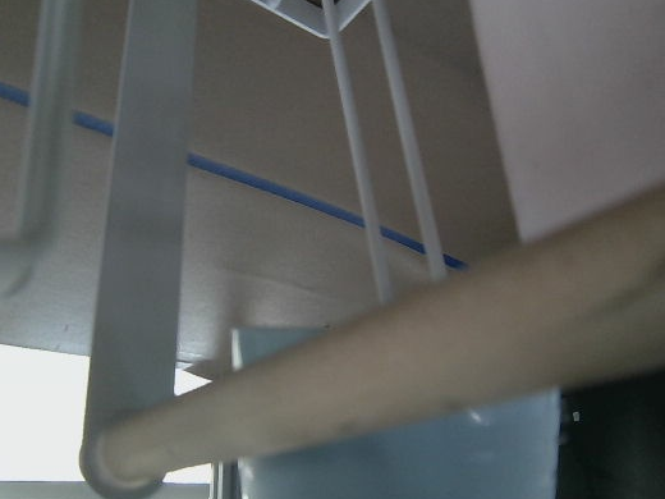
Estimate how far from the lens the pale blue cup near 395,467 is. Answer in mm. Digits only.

102

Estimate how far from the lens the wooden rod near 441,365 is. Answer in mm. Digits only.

60

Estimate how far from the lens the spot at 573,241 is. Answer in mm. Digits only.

58

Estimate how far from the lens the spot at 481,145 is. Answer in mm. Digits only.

318

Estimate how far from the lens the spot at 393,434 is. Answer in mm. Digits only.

101

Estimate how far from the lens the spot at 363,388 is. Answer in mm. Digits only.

65

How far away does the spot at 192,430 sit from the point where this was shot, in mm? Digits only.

92

